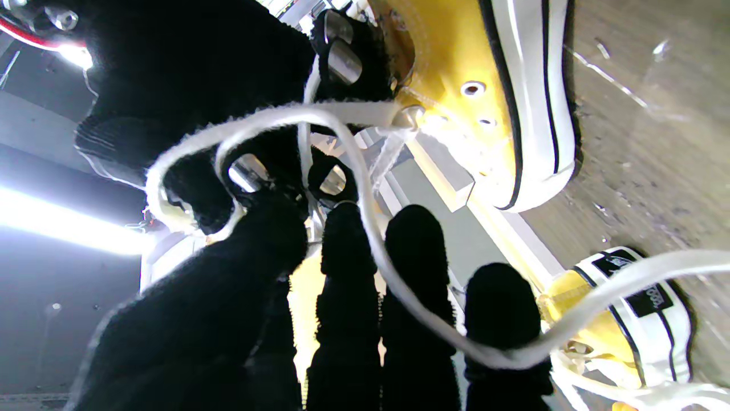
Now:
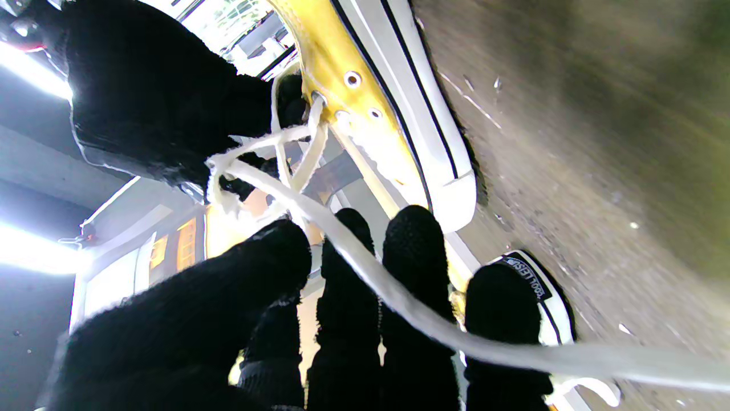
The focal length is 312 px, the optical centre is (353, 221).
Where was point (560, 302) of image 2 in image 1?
[683, 313]
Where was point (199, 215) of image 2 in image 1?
hidden
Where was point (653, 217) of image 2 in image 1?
out of view
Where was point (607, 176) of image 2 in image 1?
out of view
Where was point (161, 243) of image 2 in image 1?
hidden
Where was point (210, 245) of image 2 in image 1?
hidden
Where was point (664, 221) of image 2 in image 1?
out of view
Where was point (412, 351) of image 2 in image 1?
on the gripper
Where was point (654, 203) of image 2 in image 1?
out of view
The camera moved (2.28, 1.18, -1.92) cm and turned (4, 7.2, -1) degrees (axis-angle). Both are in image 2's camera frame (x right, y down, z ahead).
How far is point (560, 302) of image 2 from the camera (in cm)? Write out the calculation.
In image 1: (683, 313)
Lens distortion: too large to triangulate
Depth ~ 20.1 cm
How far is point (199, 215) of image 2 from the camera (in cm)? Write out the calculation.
In image 1: hidden, so can't triangulate
Depth ~ 88.9 cm
